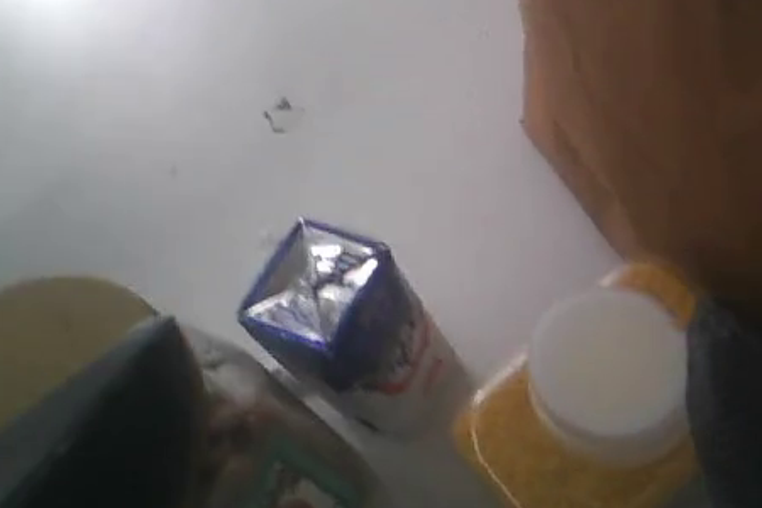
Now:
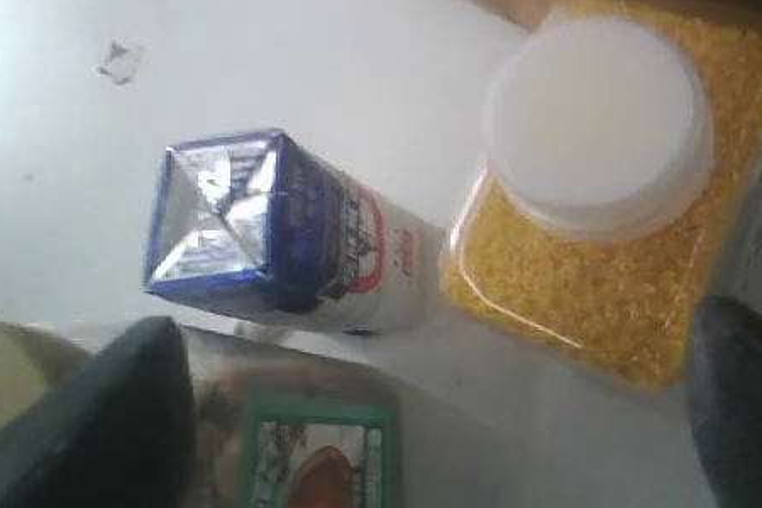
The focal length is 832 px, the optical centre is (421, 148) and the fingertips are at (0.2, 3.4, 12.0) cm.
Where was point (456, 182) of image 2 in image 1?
[496, 346]
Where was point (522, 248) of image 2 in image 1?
[523, 430]
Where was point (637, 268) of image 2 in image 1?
[596, 486]
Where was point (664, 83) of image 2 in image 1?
[668, 373]
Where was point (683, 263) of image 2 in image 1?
[631, 498]
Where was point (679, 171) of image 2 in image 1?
[655, 436]
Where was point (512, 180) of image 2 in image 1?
[534, 380]
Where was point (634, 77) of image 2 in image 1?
[650, 352]
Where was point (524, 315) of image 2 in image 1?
[502, 480]
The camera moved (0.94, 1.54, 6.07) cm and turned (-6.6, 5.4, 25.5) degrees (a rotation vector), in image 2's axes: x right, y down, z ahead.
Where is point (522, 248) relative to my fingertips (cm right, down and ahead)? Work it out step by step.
In image 1: (523, 430)
Lens distortion: small
With the camera's turn undone = (523, 430) rotated by (6.6, -5.4, -25.5) degrees = (531, 276)
Disparity in y = 276 - 248 = 28 px
Pixels from centre = 276 - 148 = 128 px
Depth = (focal length · move down - pixels from centre · move ahead) / disparity = (832 · 1.54 - 128 · 6.07) / 28 = (1281.28 - 776.96) / 28 = 504.32 / 28 = 18.0 cm
Right of the camera = (x - centre x) · depth / focal length = (522 - 421) · 18.0 / 832 = 2.2 cm
Down from the camera = (y - centre y) · depth / focal length = (248 - 148) · 18.0 / 832 = 2.2 cm
Offset = (right, down, depth) - fingertips = (2.2, 2.2, 18.0) - (0.2, 3.4, 12.0) = (2.0, -1.2, 6.0) cm
Between the fingers? no
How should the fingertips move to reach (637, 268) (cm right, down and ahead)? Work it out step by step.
In image 1: (596, 486)
Lens distortion: small
With the camera's turn undone = (596, 486) rotated by (6.6, -5.4, -25.5) degrees = (614, 292)
Disparity in y = 292 - 268 = 24 px
Pixels from centre = 292 - 148 = 144 px
Depth = (focal length · move down - pixels from centre · move ahead) / disparity = (832 · 1.54 - 144 · 6.07) / 24 = (1281.28 - 874.08) / 24 = 407.2 / 24 = 17.0 cm
Right of the camera = (x - centre x) · depth / focal length = (637 - 421) · 17.0 / 832 = 4.4 cm
Down from the camera = (y - centre y) · depth / focal length = (268 - 148) · 17.0 / 832 = 2.5 cm
Offset = (right, down, depth) - fingertips = (4.4, 2.5, 17.0) - (0.2, 3.4, 12.0) = (4.2, -0.9, 5.0) cm
Between the fingers? no
